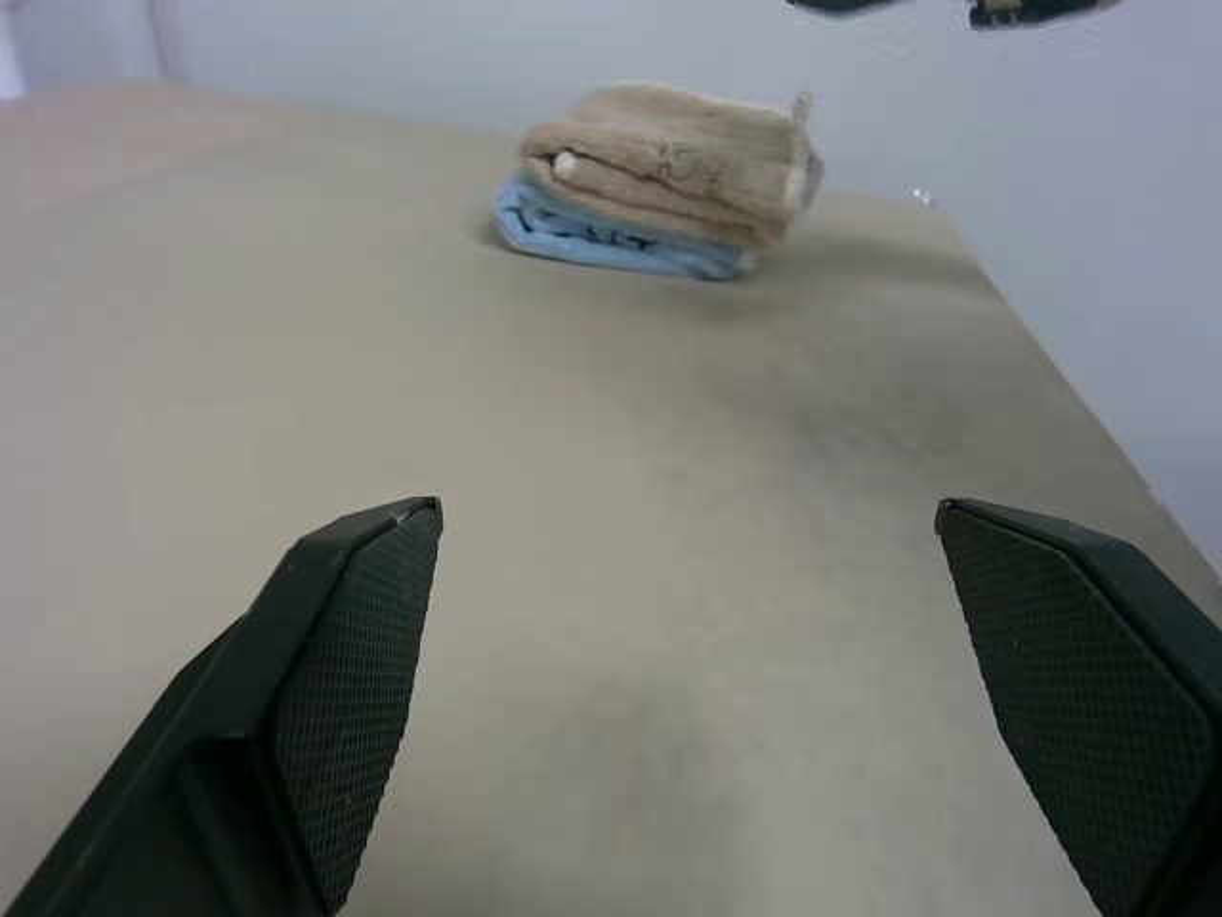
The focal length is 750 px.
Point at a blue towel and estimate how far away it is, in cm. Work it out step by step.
Position in the image: (541, 224)
Opposite edges: (496, 204), (720, 280)
Apparent span = √((720 - 496)² + (280 - 204)²) = 237 px
True span ≈ 14.4 cm
Distance from the camera = focal length · true span / apparent span = 750 · 14.4 / 237 = 45.6 cm
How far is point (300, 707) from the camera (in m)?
0.063
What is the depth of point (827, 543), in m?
0.246
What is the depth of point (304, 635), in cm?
6.5
